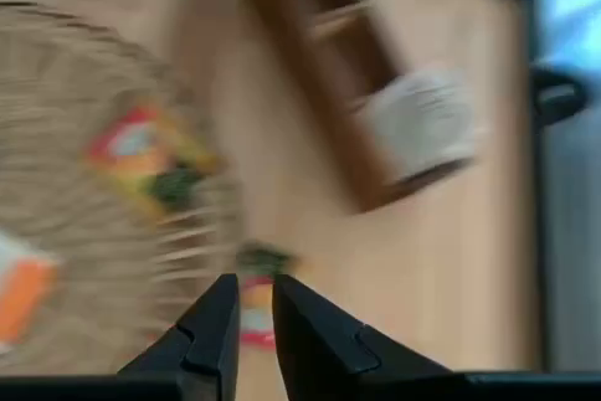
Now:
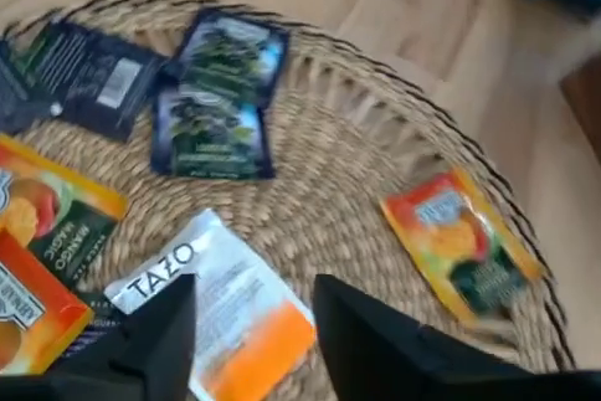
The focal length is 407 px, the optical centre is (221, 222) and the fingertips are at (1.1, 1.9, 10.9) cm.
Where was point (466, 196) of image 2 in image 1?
[156, 123]
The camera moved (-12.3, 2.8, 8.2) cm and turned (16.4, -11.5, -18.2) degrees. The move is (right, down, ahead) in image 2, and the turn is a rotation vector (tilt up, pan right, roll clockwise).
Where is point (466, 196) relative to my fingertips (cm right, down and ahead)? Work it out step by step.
In image 1: (156, 123)
Lens distortion: small
With the camera's turn undone = (156, 123) rotated by (-16.4, 11.5, 18.2) degrees = (253, 238)
Disparity in x = 253 - 466 = -213 px
Pixels from centre = 253 - 221 = 32 px
Depth = (focal length * move right - pixels from centre * move ahead) / disparity = (407 * (-12.3) - 32 * 8.2) / (-213) = (-5006.1 - 262.4) / (-213) = -5268.5 / (-213) = 24.7 cm
Right of the camera = (x - centre x) * depth / focal length = (466 - 221) * 24.7 / 407 = 14.9 cm
Down from the camera = (y - centre y) * depth / focal length = (196 - 222) * 24.7 / 407 = -1.6 cm
From the fingertips = (right, down, depth) - fingertips = (14.9, -1.6, 24.7) - (1.1, 1.9, 10.9) = (13.8, -3.5, 13.8) cm
Would closing now pinch that exact spot? no
